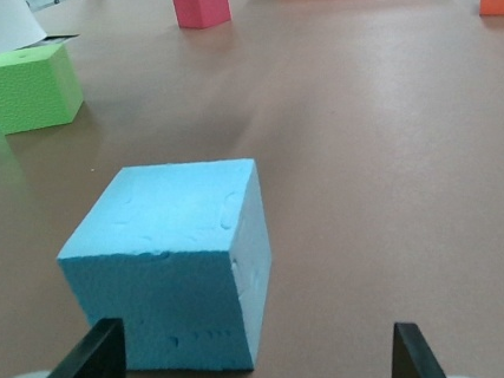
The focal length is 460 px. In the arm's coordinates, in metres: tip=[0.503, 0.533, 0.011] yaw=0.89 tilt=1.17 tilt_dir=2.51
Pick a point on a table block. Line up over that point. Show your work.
Table block: pixel (175, 265)
Spot straight below the gripper: (271, 370)
Error right in the image ≈ -0.024 m
Error up in the image ≈ 0.001 m
Image right, in the arm's axes = (cos(yaw), sin(yaw)) = (cos(0.89), sin(0.89)) = (0.629, 0.777)
Image up, in the arm's axes = (-sin(yaw), cos(yaw)) = (-0.777, 0.629)
Move = error right × image right + error up × image up = -0.024 × (0.629, 0.777) + 0.001 × (-0.777, 0.629) = (-0.016, -0.018) m
Target = tip + move = (0.503, 0.533) + (-0.016, -0.018) = (0.487, 0.515) m
Length of the move = √((-0.016)² + (-0.018)²) = 0.024 m
Lined up before the move (within 0.02 m)? 0.024 ≥ 0.02, so no
